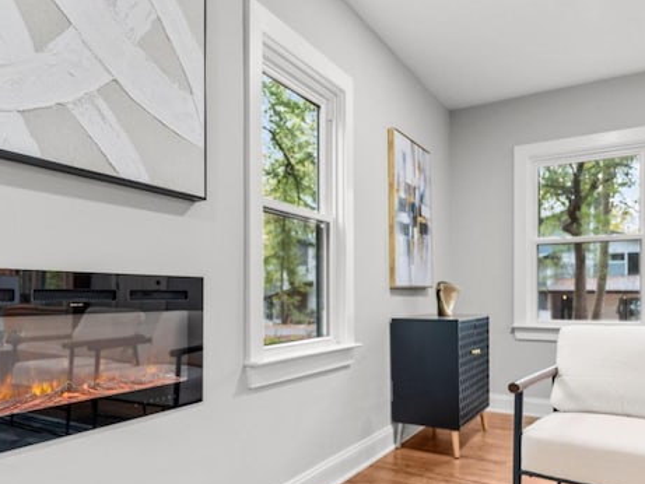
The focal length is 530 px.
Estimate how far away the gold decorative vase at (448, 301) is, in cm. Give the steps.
Endpoints: (447, 281), (447, 317)
Real size ≈ 25.4 cm
Size in pixels = 317 − 281 = 36 px
Depth = focal length × real size ÷ size in pixels = 530 × 25.4 ÷ 36 = 373.9 cm
